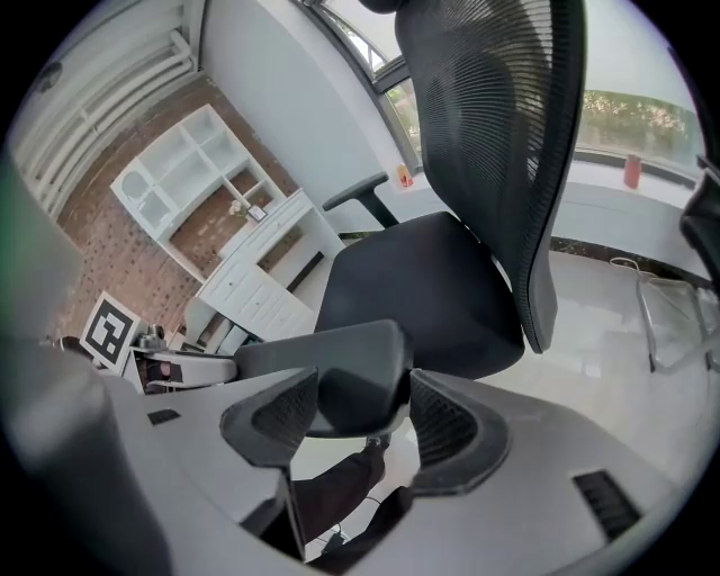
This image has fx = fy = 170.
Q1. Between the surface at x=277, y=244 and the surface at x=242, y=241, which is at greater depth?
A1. The surface at x=277, y=244.

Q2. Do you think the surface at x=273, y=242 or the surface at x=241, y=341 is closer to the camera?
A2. The surface at x=273, y=242.

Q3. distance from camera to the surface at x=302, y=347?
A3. Roughly 13.4 cm.

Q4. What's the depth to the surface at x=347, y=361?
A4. Roughly 11.1 cm.

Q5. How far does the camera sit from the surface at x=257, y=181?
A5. Roughly 137.5 cm.

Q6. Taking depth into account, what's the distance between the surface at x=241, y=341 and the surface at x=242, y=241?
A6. Roughly 116.6 cm.

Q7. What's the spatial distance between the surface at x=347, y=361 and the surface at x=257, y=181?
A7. Roughly 194.6 cm.

